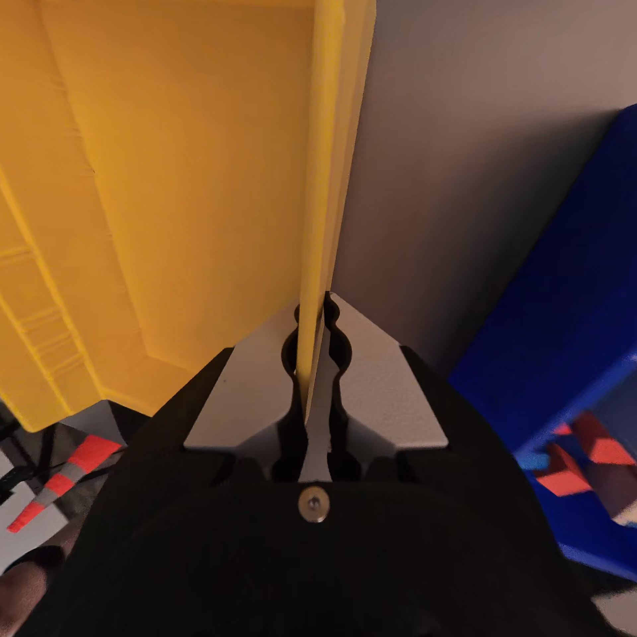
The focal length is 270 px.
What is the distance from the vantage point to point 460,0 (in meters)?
0.12

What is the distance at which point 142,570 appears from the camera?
0.139ft

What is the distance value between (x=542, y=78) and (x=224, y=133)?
157 mm

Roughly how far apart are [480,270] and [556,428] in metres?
0.10

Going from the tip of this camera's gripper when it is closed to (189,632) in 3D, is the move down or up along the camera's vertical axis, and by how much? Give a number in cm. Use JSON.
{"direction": "down", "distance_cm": 5.7}

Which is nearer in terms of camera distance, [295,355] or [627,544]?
[295,355]

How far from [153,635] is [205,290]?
0.19 m

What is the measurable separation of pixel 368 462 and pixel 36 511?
207.3 cm

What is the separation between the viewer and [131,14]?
5.23 inches

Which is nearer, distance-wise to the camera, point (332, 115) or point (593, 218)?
point (332, 115)

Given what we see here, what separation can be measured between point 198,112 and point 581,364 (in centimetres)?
21.0

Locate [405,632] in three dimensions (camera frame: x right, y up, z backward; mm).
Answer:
(12, -43, -37)

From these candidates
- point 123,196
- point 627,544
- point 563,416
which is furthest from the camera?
point 627,544

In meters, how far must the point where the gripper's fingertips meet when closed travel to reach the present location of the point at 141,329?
0.19

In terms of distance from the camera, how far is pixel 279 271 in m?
0.18

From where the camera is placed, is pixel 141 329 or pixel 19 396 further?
pixel 141 329

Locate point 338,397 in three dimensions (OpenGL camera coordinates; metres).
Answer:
(0.006, -0.023, -0.076)

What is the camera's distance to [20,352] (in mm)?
182

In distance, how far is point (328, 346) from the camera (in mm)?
230

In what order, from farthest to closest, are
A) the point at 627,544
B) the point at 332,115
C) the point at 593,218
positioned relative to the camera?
the point at 627,544 > the point at 593,218 > the point at 332,115

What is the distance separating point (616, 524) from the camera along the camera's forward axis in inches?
9.00

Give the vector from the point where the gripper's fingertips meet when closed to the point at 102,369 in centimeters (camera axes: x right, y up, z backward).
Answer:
(-18.5, -5.7, -7.8)

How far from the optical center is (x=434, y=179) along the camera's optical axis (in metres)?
0.15

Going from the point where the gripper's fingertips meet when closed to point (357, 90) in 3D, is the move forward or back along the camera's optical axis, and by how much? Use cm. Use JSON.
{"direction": "back", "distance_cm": 5.0}

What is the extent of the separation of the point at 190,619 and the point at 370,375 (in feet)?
0.20

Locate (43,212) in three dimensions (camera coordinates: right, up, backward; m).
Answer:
(-0.175, 0.067, -0.169)

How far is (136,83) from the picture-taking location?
14.8 centimetres
